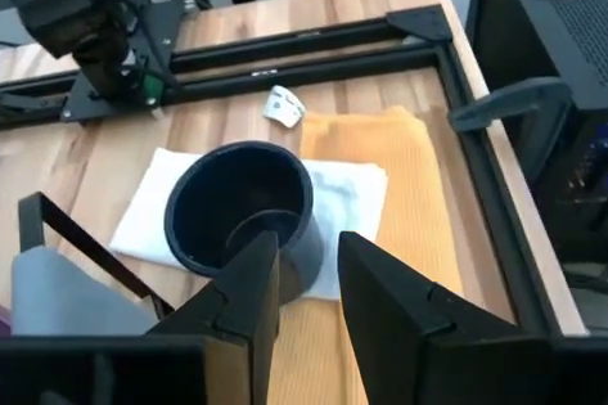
With y measured downward from the top of the image, whose center has the higher y number, the black cup at (242, 193) or the black frame rail at (419, 23)?

the black cup

If the black cup at (242, 193) is dragged toward the black frame rail at (419, 23), which side of the black cup at (242, 193) trails, right or left?

left

If the black cup at (242, 193) were knocked directly away from the black frame rail at (419, 23), would it slide toward the left or right edge of the picture?

left

